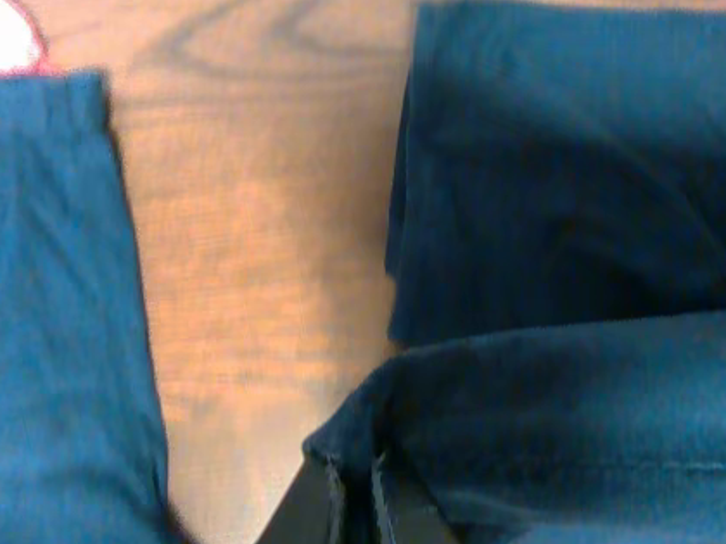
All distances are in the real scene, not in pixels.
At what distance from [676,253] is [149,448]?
333 mm

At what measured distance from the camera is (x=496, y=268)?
0.341 m

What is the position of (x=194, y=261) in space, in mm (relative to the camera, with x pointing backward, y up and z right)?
(-362, 7, -109)

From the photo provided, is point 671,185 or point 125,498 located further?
point 671,185

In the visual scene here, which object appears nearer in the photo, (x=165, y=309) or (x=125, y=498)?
(x=125, y=498)

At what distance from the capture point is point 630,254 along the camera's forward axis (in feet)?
1.098

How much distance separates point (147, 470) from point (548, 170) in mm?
302

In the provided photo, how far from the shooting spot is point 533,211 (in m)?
0.345

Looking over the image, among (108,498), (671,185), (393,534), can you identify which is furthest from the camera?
(671,185)

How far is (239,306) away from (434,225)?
132 millimetres

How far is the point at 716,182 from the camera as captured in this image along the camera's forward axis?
34.2 cm

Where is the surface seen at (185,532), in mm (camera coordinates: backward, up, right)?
(-330, -153, -104)

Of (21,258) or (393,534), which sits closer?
(393,534)

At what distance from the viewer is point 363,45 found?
0.384m

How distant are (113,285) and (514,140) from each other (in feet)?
0.879

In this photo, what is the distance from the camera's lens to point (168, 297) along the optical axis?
1.176 ft

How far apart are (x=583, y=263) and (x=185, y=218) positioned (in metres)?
0.253

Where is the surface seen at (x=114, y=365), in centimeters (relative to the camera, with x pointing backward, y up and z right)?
(-33.8, -5.6, -15.0)

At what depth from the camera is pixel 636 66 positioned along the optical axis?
36.0cm

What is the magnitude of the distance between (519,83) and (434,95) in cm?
5.6

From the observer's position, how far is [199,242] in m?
0.365

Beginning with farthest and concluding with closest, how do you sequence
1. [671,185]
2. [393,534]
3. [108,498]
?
[671,185], [108,498], [393,534]

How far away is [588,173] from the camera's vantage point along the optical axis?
34.8 centimetres
